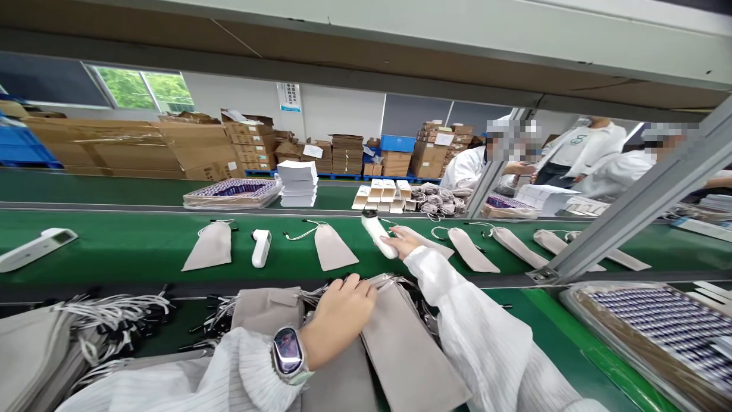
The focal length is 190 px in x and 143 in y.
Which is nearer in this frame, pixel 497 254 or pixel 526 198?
pixel 497 254

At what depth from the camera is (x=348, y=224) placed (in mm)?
617

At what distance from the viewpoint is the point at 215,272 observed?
386mm

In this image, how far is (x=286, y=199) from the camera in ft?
2.207

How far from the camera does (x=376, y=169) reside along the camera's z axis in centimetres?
335.8

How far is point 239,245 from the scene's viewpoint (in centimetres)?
47.9

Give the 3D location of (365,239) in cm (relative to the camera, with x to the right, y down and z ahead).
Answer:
(-0.1, 12.7, 52.8)

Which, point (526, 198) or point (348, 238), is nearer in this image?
point (348, 238)

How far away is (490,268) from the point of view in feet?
1.361

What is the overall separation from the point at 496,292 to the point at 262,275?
1.575ft

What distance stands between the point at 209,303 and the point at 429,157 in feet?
11.602

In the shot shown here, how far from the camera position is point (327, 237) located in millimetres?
474

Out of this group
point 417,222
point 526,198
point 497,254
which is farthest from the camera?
point 526,198

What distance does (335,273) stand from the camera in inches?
15.34

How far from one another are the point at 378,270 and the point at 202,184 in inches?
47.73

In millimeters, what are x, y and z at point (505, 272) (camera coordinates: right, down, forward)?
(328, 208, 411)

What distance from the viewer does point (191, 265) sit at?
15.39 inches

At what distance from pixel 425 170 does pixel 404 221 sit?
10.002ft

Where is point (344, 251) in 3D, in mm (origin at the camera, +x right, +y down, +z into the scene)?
(-49, 144, 438)

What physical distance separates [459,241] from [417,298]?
0.248 metres

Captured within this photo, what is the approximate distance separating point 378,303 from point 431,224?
0.435 metres

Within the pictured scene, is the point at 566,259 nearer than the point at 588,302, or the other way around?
the point at 588,302

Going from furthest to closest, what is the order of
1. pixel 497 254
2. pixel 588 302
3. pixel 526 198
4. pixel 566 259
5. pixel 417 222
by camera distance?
pixel 526 198 > pixel 417 222 > pixel 497 254 > pixel 566 259 > pixel 588 302
